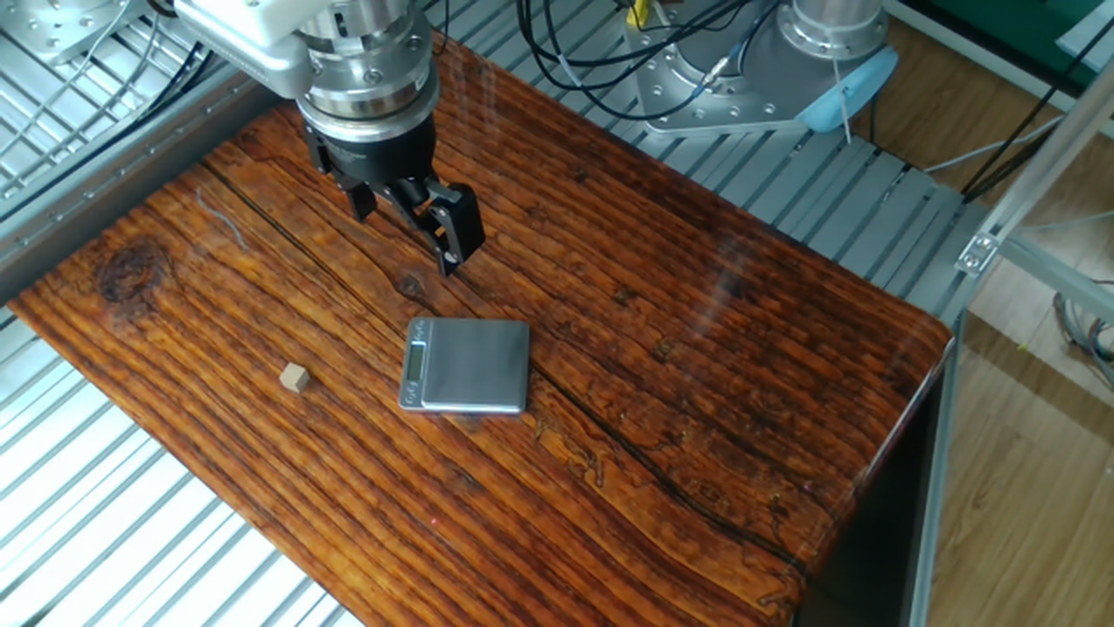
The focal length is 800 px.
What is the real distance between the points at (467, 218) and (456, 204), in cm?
1.9
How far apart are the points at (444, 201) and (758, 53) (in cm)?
52.0
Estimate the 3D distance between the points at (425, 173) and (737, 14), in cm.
52.3
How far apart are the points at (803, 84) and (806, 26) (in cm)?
6.9
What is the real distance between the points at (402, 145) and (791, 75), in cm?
52.8
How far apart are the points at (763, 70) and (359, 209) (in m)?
0.51
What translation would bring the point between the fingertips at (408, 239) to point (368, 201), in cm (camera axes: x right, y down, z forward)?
-3.3, -3.1, 0.3
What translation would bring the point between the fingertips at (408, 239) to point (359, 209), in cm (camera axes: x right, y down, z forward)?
-3.9, -2.4, 0.0
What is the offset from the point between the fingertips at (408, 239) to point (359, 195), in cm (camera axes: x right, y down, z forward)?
-3.7, -3.4, -1.0
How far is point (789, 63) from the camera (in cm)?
86.5
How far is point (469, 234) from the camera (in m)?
0.58
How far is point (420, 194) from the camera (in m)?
0.55
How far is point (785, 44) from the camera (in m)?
0.85
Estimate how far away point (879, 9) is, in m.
0.79
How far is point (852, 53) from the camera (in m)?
0.82
